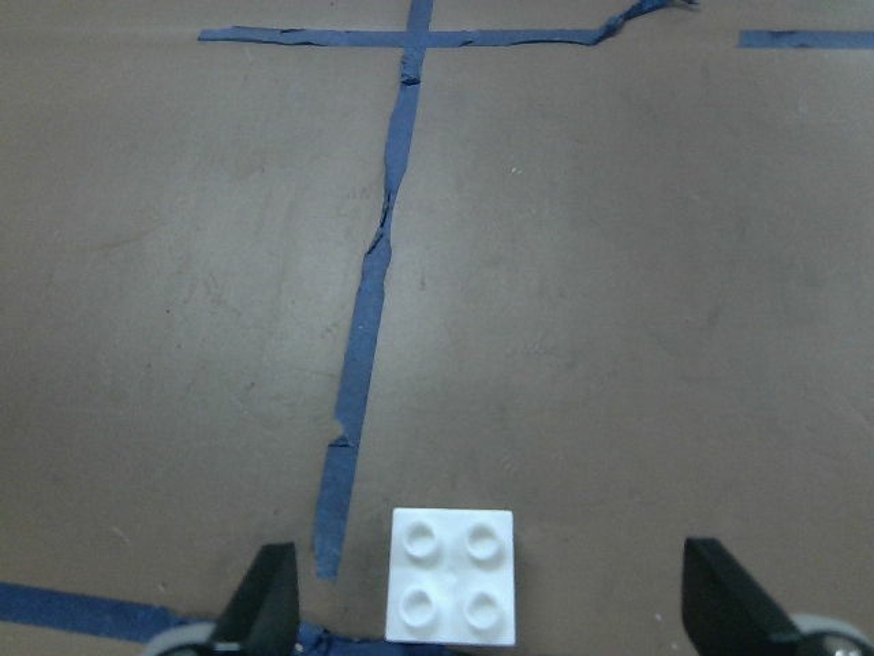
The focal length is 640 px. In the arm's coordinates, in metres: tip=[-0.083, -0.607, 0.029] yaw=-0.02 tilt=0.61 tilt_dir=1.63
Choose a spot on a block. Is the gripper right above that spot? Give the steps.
Block: at (451, 566)
Spot straight below the gripper: (486, 557)
Error right in the image ≈ -0.009 m
Error up in the image ≈ -0.002 m
Image right, in the arm's axes = (cos(yaw), sin(yaw)) = (cos(-0.02), sin(-0.02)) = (1.000, -0.020)
Image up, in the arm's axes = (-sin(yaw), cos(yaw)) = (0.020, 1.000)
Move = error right × image right + error up × image up = -0.009 × (1.000, -0.020) + (-0.002) × (0.020, 1.000) = (-0.009, -0.002) m
Goal = tip + move = (-0.083, -0.607) + (-0.009, -0.002) = (-0.092, -0.609) m
Length of the move = √((-0.009)² + (-0.002)²) = 0.009 m
Lined up (within 0.02 m)? 0.009 < 0.02, so yes
